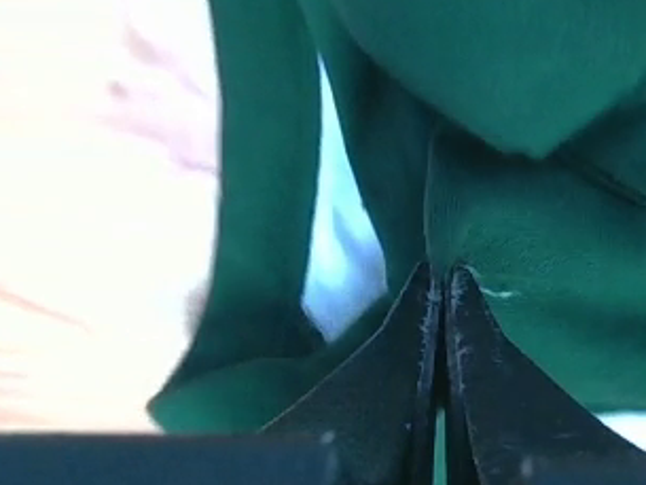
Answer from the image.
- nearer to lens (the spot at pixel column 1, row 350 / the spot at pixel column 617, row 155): The spot at pixel column 617, row 155
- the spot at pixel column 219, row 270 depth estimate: 0.215 m
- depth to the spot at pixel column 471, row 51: 0.156 m
